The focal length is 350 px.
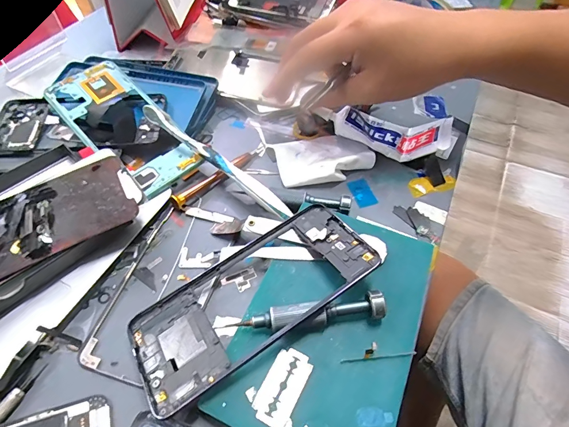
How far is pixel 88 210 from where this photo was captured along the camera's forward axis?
26.5 cm

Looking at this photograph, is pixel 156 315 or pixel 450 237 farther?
pixel 450 237

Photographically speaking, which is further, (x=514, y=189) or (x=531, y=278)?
(x=514, y=189)

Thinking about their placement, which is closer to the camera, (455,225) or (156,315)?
(156,315)

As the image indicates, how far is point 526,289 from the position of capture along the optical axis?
3.395 ft

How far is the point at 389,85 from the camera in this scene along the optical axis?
0.902 ft

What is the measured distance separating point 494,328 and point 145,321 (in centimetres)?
42.9

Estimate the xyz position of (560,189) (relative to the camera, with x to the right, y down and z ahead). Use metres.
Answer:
(0.943, -0.084, 1.214)

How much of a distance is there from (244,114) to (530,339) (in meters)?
0.442

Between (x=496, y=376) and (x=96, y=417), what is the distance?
0.439 meters

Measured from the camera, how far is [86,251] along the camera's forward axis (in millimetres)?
267

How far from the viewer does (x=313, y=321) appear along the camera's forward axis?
0.734 feet

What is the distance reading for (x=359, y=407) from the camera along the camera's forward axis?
202 millimetres

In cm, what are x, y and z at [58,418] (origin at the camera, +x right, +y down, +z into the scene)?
(-13.3, 12.1, 21.0)

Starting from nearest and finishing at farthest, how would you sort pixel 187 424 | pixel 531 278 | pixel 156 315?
1. pixel 187 424
2. pixel 156 315
3. pixel 531 278

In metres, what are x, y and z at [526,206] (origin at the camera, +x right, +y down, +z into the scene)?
(0.811, -0.024, 1.190)

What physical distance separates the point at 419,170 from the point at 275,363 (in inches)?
8.64

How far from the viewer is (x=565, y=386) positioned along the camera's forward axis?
411 millimetres

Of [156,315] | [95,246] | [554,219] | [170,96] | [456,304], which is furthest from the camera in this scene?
[554,219]

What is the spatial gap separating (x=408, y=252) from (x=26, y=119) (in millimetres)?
378

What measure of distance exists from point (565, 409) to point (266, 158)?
17.05 inches

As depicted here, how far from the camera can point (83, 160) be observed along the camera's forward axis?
0.962ft

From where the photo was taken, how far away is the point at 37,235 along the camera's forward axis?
0.250 m
